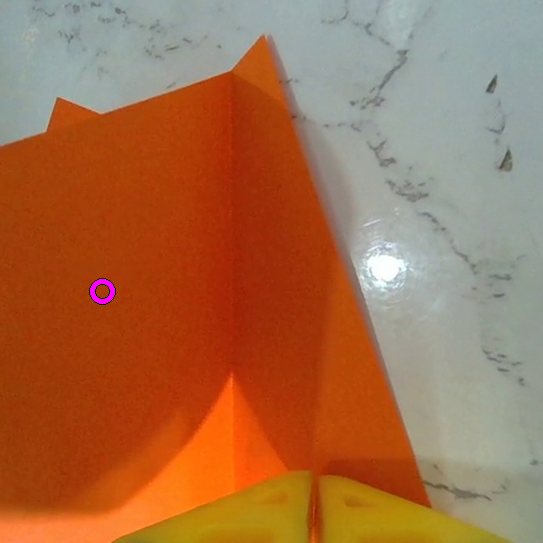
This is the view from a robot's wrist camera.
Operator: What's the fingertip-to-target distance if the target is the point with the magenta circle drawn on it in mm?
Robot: Distance from the fingertips to the point with the magenta circle drawn on it: 54 mm.
